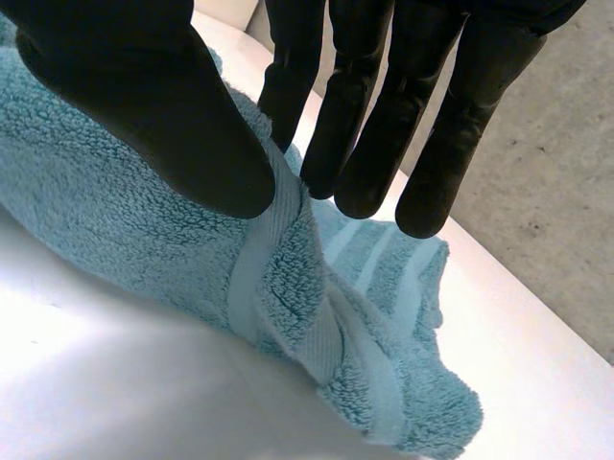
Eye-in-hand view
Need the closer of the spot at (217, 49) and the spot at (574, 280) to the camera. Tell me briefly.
Going with the spot at (574, 280).
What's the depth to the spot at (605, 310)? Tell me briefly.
The depth is 53 cm.
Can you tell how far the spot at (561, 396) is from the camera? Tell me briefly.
41 cm, roughly.
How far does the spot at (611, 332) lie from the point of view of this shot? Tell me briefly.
The depth is 53 cm.
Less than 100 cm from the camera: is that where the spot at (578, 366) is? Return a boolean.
True
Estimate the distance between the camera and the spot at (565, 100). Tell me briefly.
I'd say 54 cm.
